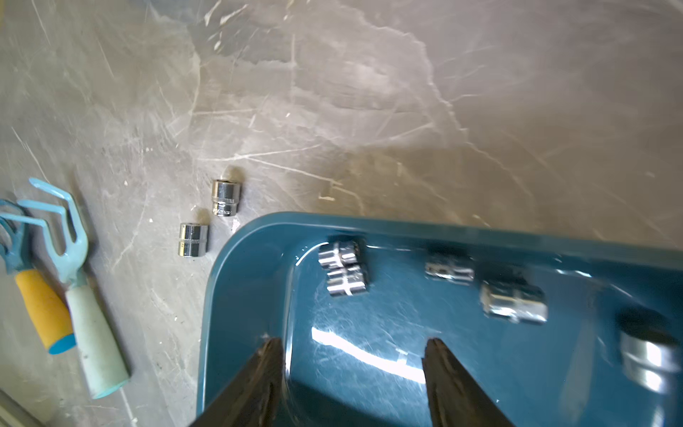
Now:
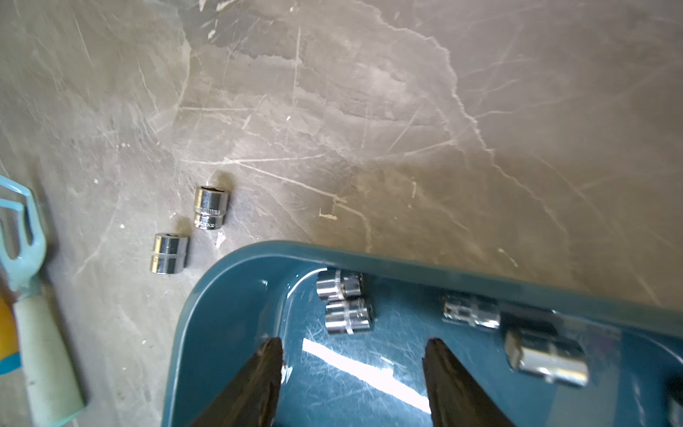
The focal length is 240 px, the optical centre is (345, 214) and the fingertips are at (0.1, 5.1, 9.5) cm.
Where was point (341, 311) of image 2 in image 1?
[340, 277]
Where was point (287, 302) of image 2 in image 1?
[296, 274]
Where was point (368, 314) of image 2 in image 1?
[363, 278]
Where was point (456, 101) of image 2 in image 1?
[432, 89]
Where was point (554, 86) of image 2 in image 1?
[517, 68]
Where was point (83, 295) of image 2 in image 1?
[121, 283]
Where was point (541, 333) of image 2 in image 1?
[510, 282]
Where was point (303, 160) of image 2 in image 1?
[303, 151]
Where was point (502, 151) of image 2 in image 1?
[474, 129]
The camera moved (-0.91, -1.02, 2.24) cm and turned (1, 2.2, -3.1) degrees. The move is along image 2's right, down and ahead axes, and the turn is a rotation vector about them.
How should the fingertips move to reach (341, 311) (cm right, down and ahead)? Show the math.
Same point in image 1: (340, 277)
Lens distortion: small
Corrected for the turn = (340, 277) rotated by (-1, -2.2, 3.1) degrees = (327, 281)
Parallax in y = 281 − 311 = -30 px
Pixels from centre = 281 − 214 = 67 px
Depth = (focal length × move down − pixels from centre × move ahead) ÷ parallax = (240 × (-1.02) − 67 × 2.24) ÷ (-30) = (-244.8 − 150.08) ÷ (-30) = -394.88 ÷ (-30) = 13.2 cm
Right of the camera ≈ -0.2 cm
Down from the camera ≈ 5.0 cm
Offset = (right, down, depth) − fingertips = (-0.2, 5.0, 13.2) − (0.1, 5.1, 9.5) = (-0.3, -0.1, 3.7) cm
Between the fingers? no
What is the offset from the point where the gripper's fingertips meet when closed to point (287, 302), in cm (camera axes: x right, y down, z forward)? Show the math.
Same point in image 1: (296, 274)
Lens distortion: small
Corrected for the turn = (296, 274) rotated by (-1, -2.2, 3.1) degrees = (283, 276)
Parallax in y = 276 − 302 = -26 px
Pixels from centre = 276 − 214 = 62 px
Depth = (focal length × move down − pixels from centre × move ahead) ÷ parallax = (240 × (-1.02) − 62 × 2.24) ÷ (-26) = (-244.8 − 138.88) ÷ (-26) = -383.68 ÷ (-26) = 14.8 cm
Right of the camera ≈ -3.5 cm
Down from the camera ≈ 5.1 cm
Offset = (right, down, depth) − fingertips = (-3.5, 5.1, 14.8) − (0.1, 5.1, 9.5) = (-3.6, 0.0, 5.3) cm
Between the fingers? no
